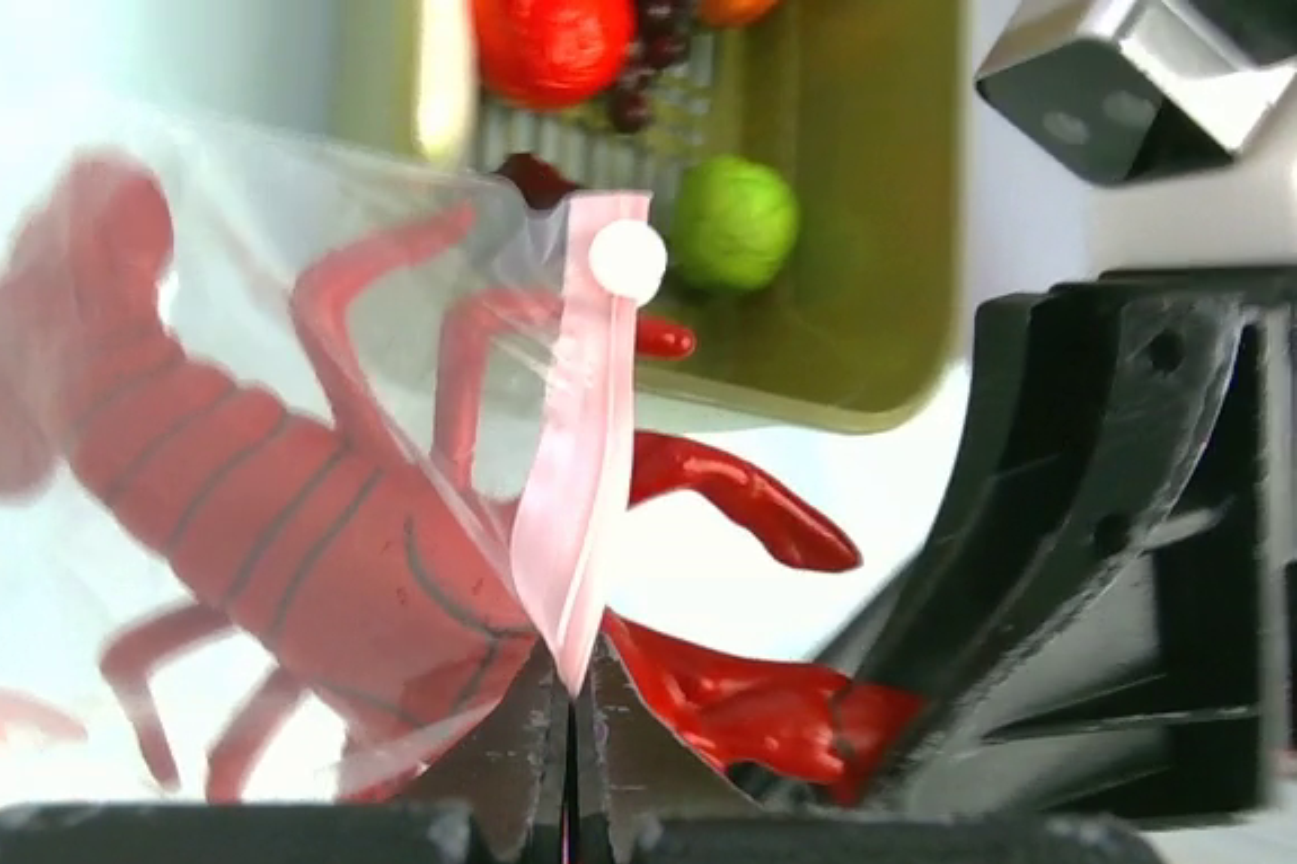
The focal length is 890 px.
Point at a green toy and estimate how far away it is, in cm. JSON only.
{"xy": [738, 215], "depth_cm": 44.3}
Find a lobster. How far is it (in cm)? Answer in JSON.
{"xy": [283, 513], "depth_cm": 20.5}
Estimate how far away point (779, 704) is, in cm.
18.2
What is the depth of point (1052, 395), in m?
0.187
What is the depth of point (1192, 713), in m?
0.167
